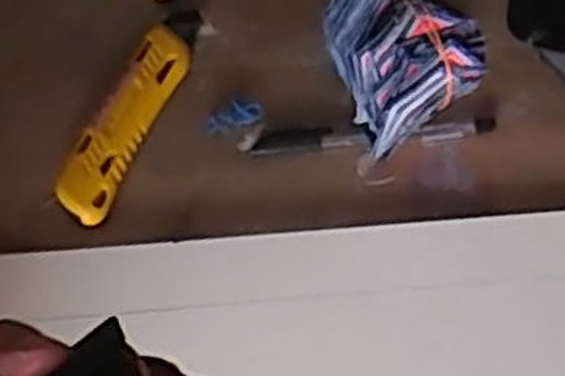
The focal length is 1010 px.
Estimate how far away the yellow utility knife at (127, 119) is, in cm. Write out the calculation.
Edges: (192, 10), (74, 220)
Real size parallel to the image plane ≈ 14.3 cm
Size in the image = sqrt((192 - 74)^2 + (220 - 10)^2) = 241 px
Depth = focal length * real size / size in the image = 1010 * 14.3 / 241 = 59.9 cm
